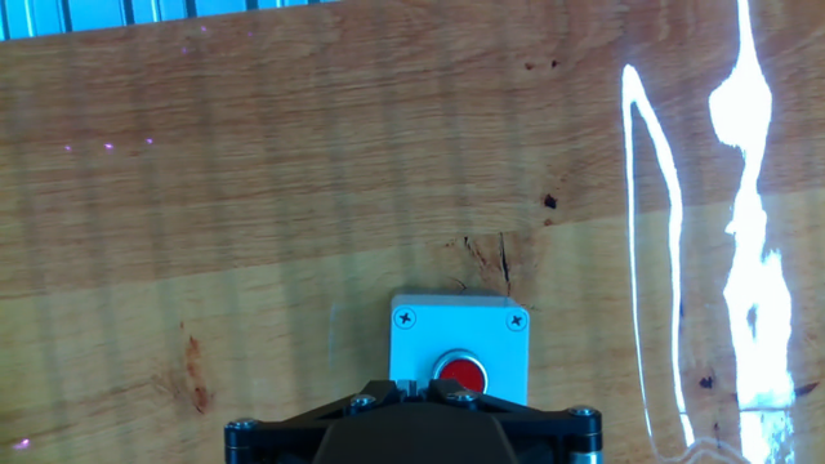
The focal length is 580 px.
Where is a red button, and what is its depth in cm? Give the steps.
Location: (459, 369)
Edges: (445, 365), (483, 380)
Apparent size = √((483 - 445)² + (380 - 365)²) = 41 px
Physical size ≈ 2.1 cm
Depth = focal length · physical size / apparent size = 580 · 2.1 / 41 = 29.7 cm
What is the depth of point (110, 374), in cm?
38.6
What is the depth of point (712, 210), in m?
0.40
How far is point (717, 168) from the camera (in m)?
0.40
